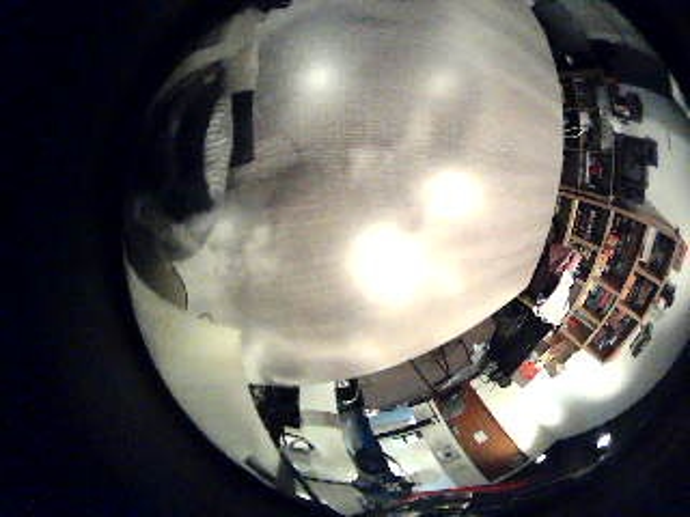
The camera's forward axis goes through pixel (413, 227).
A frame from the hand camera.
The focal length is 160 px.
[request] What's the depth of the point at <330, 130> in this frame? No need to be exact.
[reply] Approx. 0.11 meters.
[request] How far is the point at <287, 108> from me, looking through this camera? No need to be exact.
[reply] Approx. 0.09 meters.
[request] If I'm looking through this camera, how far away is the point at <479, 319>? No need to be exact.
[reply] Approx. 0.28 meters.
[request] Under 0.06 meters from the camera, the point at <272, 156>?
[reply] Nope.
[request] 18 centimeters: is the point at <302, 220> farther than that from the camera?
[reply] Nope.
